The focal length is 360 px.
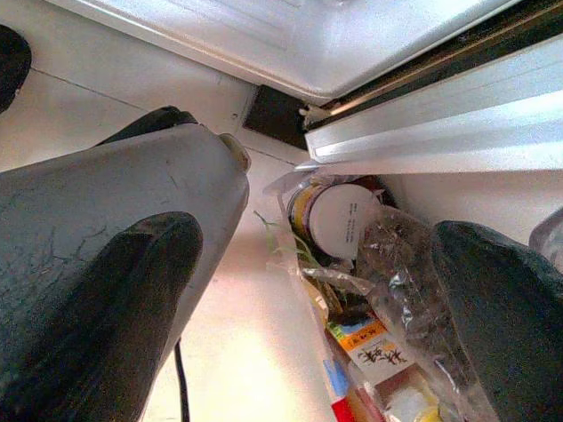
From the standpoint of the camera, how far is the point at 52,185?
101 mm

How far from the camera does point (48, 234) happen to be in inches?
3.47

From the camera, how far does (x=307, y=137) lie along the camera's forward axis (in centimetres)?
49.5

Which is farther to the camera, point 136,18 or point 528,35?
point 136,18

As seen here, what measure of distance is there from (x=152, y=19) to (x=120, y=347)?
0.49 metres

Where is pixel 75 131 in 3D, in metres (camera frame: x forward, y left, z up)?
(0.522, 0.302, 0.117)

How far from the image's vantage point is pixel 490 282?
0.08 meters

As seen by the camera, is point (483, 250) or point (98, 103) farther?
point (98, 103)

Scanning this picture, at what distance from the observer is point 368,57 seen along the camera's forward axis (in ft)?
1.21

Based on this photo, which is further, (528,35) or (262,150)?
(262,150)

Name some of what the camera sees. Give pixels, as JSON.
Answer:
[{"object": "clear plastic bag", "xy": [387, 290]}, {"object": "white-lidded jar", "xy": [341, 219]}]

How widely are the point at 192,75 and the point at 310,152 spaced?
0.625ft

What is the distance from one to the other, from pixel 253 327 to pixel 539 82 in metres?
0.54

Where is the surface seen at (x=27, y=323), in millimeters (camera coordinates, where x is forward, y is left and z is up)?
(70, 50, -22)

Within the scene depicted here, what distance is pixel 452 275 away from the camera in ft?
0.30

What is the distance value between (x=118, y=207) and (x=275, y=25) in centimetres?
40.3

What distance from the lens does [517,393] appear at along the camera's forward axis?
2.73 inches

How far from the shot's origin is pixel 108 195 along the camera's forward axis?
0.366 feet
